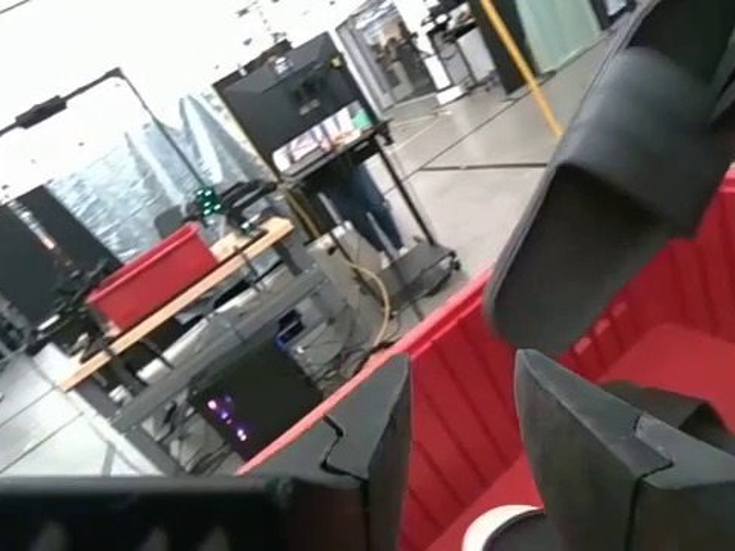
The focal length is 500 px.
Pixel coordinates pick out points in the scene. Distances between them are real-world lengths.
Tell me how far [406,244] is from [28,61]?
2.753m

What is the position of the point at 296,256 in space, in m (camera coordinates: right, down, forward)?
(-0.372, -0.101, 2.688)

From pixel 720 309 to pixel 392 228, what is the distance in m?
2.732

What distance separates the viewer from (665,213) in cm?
25.4

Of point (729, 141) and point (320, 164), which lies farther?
point (320, 164)

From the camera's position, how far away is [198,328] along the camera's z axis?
3802 millimetres

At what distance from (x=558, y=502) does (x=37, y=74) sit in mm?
4265

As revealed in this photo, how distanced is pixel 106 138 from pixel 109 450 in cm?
218.4

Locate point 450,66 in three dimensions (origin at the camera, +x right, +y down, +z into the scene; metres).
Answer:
(0.987, -2.455, 5.763)

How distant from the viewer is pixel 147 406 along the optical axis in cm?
237.8

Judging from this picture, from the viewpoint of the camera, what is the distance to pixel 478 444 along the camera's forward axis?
0.482 m

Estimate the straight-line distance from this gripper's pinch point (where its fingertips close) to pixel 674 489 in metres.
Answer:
0.059

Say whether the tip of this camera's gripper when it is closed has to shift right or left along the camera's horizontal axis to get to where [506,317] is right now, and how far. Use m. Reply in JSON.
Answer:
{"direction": "right", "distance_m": 0.064}

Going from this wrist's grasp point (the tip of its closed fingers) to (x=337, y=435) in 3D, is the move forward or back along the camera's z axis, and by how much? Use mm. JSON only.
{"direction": "back", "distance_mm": 40}

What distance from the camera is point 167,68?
365.4 centimetres

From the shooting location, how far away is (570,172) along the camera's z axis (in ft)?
0.846

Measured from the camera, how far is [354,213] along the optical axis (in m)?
3.070

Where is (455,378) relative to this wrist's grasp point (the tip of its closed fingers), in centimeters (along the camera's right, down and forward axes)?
(6.1, 7.5, 34.3)

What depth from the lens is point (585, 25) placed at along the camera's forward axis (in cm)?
514.8

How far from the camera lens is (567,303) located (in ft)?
0.948

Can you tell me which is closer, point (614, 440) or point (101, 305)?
point (614, 440)

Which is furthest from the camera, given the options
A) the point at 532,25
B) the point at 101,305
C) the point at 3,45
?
the point at 532,25

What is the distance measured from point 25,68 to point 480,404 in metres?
4.068

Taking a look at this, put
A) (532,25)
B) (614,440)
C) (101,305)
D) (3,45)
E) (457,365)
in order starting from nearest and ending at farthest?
1. (614,440)
2. (457,365)
3. (101,305)
4. (3,45)
5. (532,25)

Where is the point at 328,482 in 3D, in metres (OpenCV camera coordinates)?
(-0.004, 0.022, 0.054)

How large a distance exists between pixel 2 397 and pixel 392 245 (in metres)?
4.982
